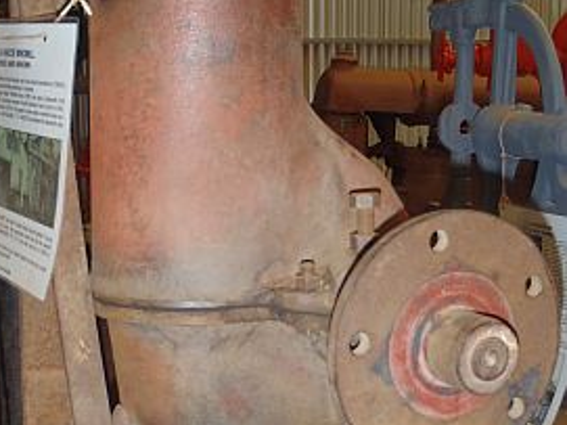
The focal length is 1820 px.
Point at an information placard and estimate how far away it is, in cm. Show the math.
Pixel: (19, 149)
Opposite edges: (11, 281), (26, 24)
Span in the image = sqrt((26 - 11)^2 + (281 - 24)^2) = 257 px
Real span: about 29.1 cm
Depth = focal length * real span / span in the image = 1820 * 29.1 / 257 = 206.1 cm
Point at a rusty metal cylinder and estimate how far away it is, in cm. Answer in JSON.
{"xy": [214, 164], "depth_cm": 192.7}
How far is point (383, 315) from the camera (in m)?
1.89
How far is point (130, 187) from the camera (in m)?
1.95
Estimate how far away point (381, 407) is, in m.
1.91
